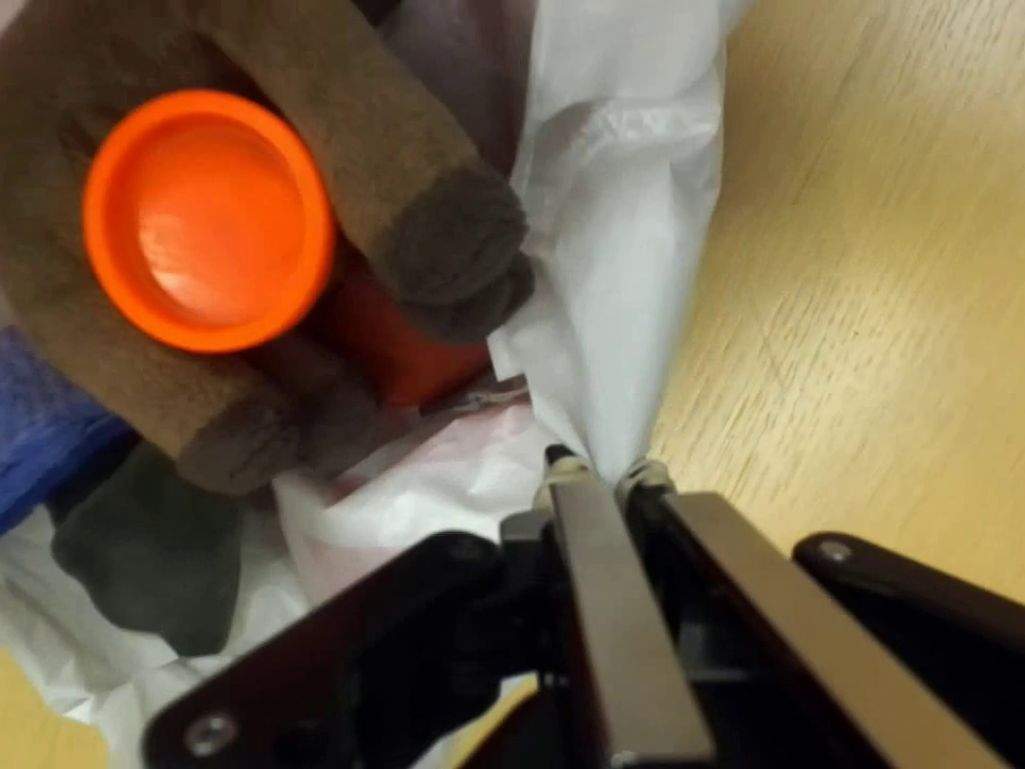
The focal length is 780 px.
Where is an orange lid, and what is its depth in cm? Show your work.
Pixel: (207, 217)
Opposite edges: (166, 95), (245, 348)
Size in pixels = sqrt((245 - 166)^2 + (348 - 95)^2) = 265 px
Real size: about 5.2 cm
Depth = focal length * real size / size in pixels = 780 * 5.2 / 265 = 15.3 cm
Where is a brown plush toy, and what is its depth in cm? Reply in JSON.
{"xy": [259, 412], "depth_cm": 16.9}
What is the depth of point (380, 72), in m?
0.154
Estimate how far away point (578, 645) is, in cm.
9.1
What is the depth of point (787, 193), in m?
0.259
